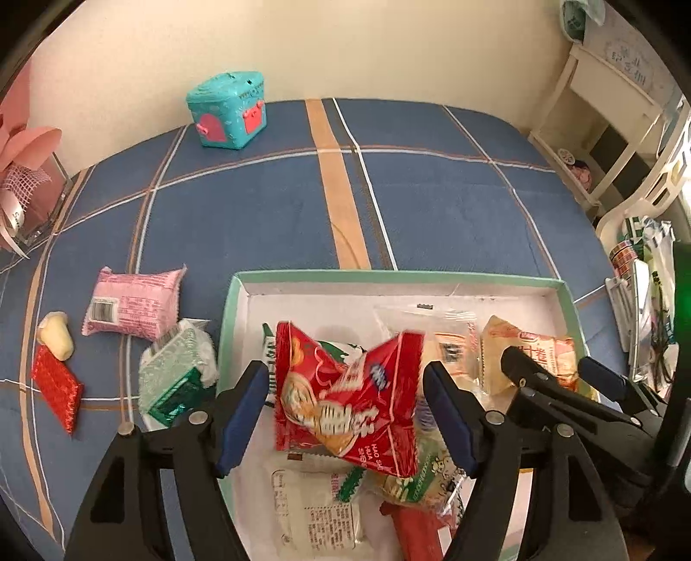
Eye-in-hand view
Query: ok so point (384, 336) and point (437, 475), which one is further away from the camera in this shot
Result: Point (384, 336).
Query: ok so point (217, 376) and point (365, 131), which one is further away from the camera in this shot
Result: Point (365, 131).
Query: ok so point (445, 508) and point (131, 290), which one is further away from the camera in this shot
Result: Point (131, 290).
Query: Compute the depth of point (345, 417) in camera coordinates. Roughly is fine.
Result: Around 10 centimetres.
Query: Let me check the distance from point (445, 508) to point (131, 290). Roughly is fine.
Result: Around 25 centimetres.
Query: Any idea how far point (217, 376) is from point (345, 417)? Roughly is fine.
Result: Around 8 centimetres.
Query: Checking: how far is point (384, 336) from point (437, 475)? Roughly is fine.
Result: Around 10 centimetres.
